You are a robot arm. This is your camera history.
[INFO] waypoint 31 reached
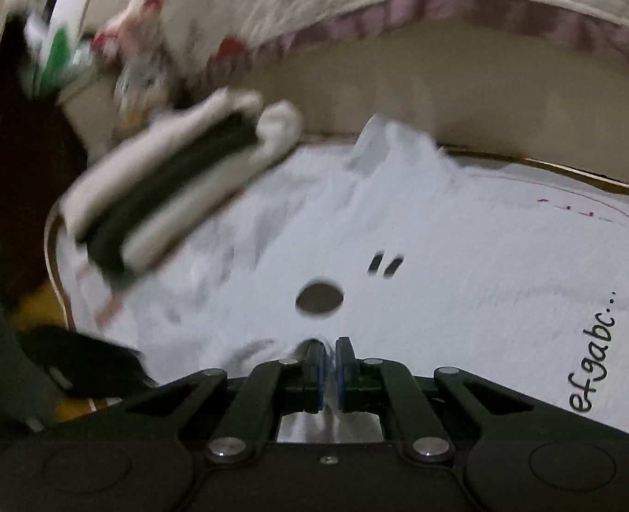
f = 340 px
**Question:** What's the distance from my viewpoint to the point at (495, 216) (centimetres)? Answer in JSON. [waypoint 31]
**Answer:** {"answer_cm": 33.7}

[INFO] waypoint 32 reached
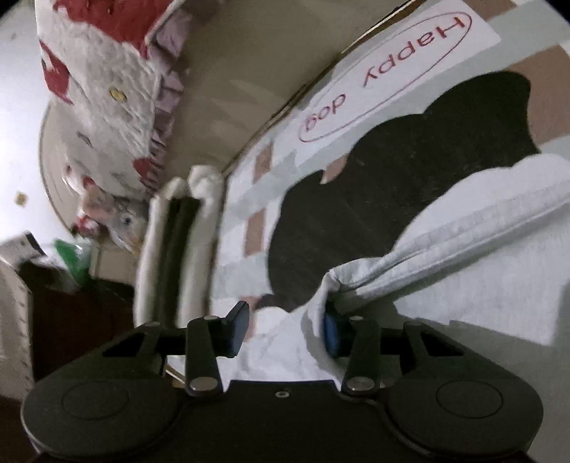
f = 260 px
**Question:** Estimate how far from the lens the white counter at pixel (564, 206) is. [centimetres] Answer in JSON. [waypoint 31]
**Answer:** {"answer_cm": 31.1}

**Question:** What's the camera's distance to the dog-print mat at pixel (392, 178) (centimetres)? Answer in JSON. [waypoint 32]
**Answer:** {"answer_cm": 19.5}

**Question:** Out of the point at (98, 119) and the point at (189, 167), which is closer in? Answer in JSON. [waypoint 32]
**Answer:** {"answer": "point at (98, 119)"}

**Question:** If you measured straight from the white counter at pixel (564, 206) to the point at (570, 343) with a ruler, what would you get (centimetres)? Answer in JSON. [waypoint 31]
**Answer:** {"answer_cm": 17.9}

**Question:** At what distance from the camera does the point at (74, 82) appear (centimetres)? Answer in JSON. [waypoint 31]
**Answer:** {"answer_cm": 76.4}

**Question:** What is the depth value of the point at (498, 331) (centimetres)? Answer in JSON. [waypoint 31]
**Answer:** {"answer_cm": 24.5}

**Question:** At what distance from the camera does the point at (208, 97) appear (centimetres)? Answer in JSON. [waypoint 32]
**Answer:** {"answer_cm": 41.2}

